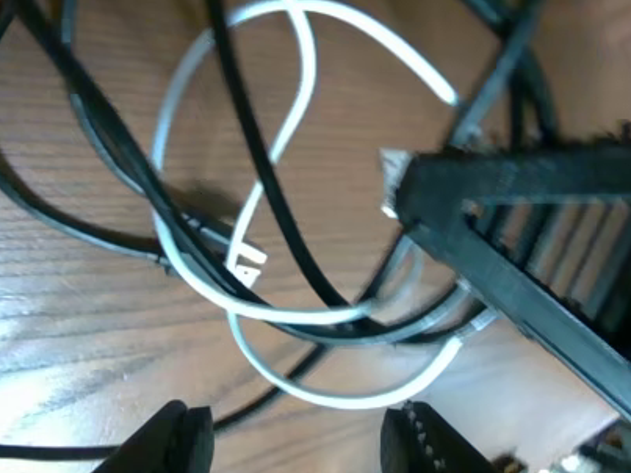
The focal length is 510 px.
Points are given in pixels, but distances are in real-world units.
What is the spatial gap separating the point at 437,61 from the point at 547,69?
0.120 m

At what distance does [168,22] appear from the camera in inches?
7.41

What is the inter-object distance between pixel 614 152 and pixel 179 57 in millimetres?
153

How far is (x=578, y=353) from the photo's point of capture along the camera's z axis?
107 millimetres

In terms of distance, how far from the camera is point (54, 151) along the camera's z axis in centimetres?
17.5

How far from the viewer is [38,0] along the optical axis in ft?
0.524

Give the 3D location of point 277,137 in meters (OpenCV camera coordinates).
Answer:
(-0.017, -0.043, 0.224)

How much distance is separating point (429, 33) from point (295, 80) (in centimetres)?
9.2

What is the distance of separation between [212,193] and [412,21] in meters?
0.140

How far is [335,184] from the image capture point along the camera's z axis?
0.263m

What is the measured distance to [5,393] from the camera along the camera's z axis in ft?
0.611

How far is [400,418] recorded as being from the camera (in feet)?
0.298

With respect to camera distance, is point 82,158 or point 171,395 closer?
point 82,158

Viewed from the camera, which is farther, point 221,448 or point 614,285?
point 221,448

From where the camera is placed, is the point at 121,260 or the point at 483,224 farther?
the point at 121,260

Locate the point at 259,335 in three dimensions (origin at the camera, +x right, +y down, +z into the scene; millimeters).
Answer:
(-29, 51, 259)

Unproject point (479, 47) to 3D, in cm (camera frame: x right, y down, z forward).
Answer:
(9.7, -11.1, 30.6)

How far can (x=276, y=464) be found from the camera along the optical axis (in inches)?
11.63

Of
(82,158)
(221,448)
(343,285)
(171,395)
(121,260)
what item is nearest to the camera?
(82,158)

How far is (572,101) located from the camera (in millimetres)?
394

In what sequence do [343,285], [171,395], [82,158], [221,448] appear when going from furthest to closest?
[343,285]
[221,448]
[171,395]
[82,158]

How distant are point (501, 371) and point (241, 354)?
0.938 ft

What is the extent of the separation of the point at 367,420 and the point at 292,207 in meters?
0.173
